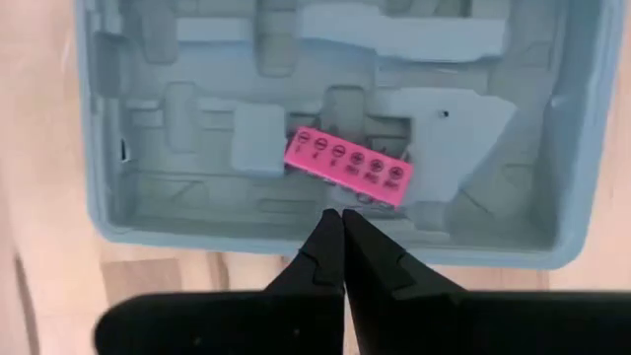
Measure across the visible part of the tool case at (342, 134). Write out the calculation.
Actual size ≈ 20.6 cm
Edges: (84, 134), (602, 134)
Size in pixels = 602 − 84 = 518 px
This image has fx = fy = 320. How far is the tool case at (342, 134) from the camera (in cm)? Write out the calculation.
Depth = focal length × actual size / size in pixels = 320 × 20.6 / 518 = 12.7 cm
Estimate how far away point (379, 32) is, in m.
0.126
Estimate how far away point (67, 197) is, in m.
0.164
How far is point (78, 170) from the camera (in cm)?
16.2
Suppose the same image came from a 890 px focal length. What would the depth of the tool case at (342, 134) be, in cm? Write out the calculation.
Depth = focal length × actual size / size in pixels = 890 × 20.6 / 518 = 35.4 cm
